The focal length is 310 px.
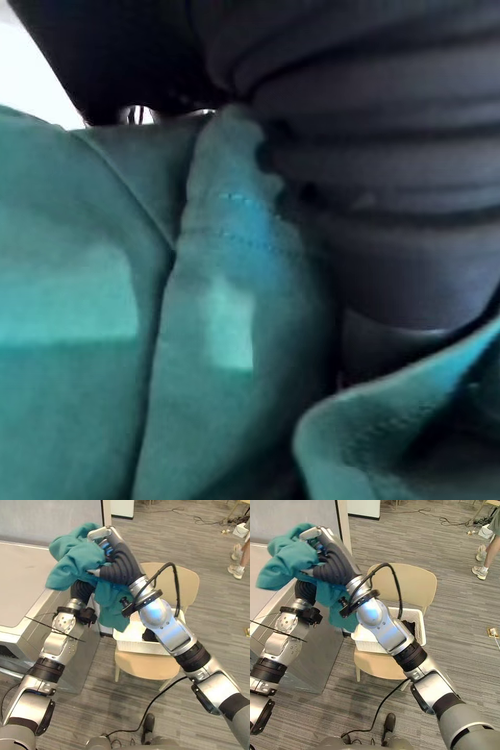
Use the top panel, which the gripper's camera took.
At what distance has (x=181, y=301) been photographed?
62mm

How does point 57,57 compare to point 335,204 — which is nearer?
point 335,204

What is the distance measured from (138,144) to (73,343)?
4.7cm

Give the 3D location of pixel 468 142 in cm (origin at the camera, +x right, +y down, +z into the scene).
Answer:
(3.3, -1.6, 4.8)

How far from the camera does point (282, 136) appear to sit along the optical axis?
0.063 m

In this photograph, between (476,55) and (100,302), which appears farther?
(100,302)

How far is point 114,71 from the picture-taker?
0.089 metres

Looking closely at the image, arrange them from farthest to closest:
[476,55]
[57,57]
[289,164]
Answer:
[57,57] → [289,164] → [476,55]

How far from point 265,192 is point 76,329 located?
1.85 inches

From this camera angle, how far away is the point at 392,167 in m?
0.051

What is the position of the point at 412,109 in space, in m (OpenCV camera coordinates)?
(0.024, -0.021, 0.047)

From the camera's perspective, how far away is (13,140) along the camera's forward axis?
2.79 inches

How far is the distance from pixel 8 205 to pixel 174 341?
1.81 inches

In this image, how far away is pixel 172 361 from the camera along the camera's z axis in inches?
2.44

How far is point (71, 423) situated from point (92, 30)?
90mm

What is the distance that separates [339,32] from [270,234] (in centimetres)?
3.6

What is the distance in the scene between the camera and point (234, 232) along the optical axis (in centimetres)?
6.5

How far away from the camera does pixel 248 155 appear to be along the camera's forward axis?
0.217 feet

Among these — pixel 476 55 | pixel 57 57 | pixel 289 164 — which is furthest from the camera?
pixel 57 57

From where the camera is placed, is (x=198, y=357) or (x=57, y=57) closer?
(x=198, y=357)

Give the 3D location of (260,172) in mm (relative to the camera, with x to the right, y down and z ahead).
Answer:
(2, -16, 67)

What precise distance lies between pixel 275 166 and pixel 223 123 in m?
0.015

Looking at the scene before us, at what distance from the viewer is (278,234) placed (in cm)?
6.8
